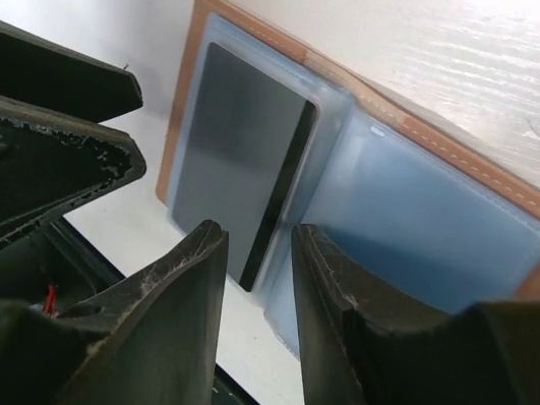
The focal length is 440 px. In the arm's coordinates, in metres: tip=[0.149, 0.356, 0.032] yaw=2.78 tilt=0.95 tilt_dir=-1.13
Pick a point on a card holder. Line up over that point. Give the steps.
Card holder: pixel (297, 150)
Going straight down, the gripper lands at: (283, 224)
Error right in the picture ≈ 0.006 m
Error up in the picture ≈ 0.028 m
Picture right, in the arm's axes = (cos(yaw), sin(yaw)) = (cos(2.78), sin(2.78)) = (-0.935, 0.354)
Picture up, in the arm's axes = (-sin(yaw), cos(yaw)) = (-0.354, -0.935)
Move = error right × picture right + error up × picture up = 0.006 × (-0.935, 0.354) + 0.028 × (-0.354, -0.935) = (-0.016, -0.024) m
Goal = tip + move = (0.149, 0.356) + (-0.016, -0.024) = (0.133, 0.332) m
Length of the move = √((-0.016)² + (-0.024)²) = 0.029 m
Already lined up (within 0.02 m)? 0.029 ≥ 0.02, so no
